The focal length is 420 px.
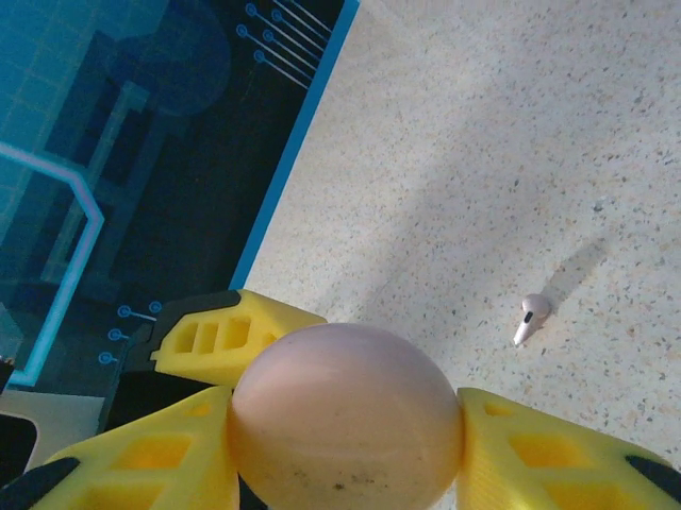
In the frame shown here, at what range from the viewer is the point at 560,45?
316 millimetres

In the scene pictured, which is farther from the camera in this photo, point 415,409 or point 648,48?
point 648,48

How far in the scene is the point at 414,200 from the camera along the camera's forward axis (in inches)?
15.22

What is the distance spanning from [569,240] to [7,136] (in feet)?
2.074

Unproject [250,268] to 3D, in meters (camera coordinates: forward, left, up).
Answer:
(0.660, 0.145, -0.014)

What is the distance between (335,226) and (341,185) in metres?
0.056

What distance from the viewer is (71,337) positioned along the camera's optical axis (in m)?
0.583

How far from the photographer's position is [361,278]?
1.339ft

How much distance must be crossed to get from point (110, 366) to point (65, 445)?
1.791 ft

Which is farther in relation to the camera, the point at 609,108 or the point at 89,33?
the point at 89,33

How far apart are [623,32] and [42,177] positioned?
2.100 ft

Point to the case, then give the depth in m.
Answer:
(346, 398), 0.076 m

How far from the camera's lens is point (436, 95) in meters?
0.414

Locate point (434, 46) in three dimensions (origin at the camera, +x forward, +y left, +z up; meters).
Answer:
(0.449, -0.100, 0.231)

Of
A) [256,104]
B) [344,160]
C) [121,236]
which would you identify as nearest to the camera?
[344,160]

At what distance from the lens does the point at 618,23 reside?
0.284 m

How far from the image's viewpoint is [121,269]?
606 mm

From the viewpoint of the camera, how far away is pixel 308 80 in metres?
0.718
